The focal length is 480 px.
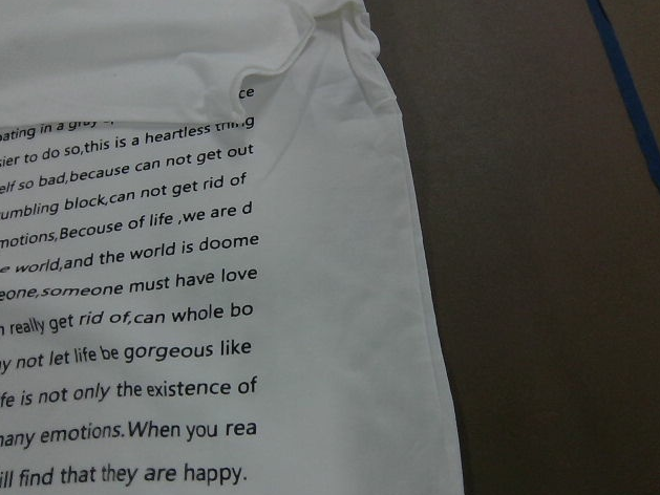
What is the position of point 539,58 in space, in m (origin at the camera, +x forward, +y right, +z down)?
(0.325, 0.141, -0.128)

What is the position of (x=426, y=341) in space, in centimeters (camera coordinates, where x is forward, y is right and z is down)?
(26.8, 5.3, 5.2)

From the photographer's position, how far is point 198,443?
0.875 feet

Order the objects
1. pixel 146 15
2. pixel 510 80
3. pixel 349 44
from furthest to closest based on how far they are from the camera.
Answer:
pixel 146 15 → pixel 349 44 → pixel 510 80

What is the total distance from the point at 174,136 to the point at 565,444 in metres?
0.31

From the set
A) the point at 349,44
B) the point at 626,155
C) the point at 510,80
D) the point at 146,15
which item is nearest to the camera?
the point at 626,155

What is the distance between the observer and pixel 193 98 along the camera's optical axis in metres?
0.35

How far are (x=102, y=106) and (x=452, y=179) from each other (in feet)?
0.86

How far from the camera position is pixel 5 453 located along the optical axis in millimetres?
283

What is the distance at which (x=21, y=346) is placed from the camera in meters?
0.31

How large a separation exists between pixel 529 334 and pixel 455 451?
74 millimetres

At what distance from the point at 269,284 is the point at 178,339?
0.06 m

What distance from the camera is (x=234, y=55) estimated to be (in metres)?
0.36

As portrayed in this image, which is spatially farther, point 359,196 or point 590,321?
point 359,196

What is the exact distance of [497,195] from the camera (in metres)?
0.29

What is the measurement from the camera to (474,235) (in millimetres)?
288

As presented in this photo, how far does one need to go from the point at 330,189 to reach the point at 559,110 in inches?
6.10

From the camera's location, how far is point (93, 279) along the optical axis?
317 mm

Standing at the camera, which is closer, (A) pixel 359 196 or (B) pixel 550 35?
(A) pixel 359 196

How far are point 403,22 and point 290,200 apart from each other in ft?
0.54

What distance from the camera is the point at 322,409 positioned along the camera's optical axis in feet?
0.87

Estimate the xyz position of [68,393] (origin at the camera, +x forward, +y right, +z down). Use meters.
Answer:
(0.290, -0.156, 0.088)

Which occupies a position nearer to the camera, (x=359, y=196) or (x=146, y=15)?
(x=359, y=196)
